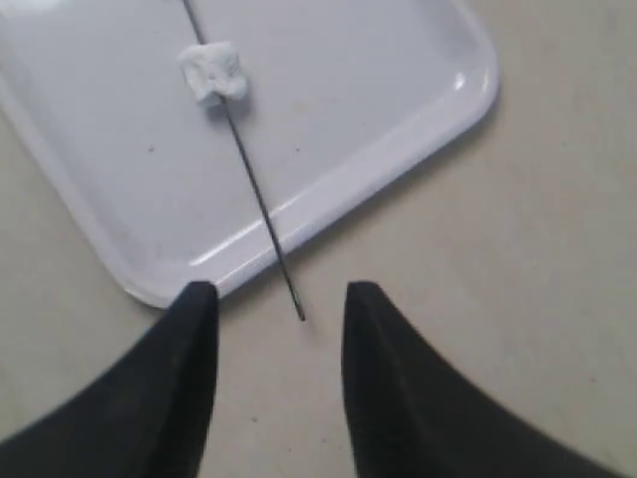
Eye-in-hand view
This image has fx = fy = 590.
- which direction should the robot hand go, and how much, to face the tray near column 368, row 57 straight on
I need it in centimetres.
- Right 4.0 cm / up 2.3 cm
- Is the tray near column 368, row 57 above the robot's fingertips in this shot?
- Yes
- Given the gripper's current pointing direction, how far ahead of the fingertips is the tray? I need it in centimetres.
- Approx. 17.1 cm
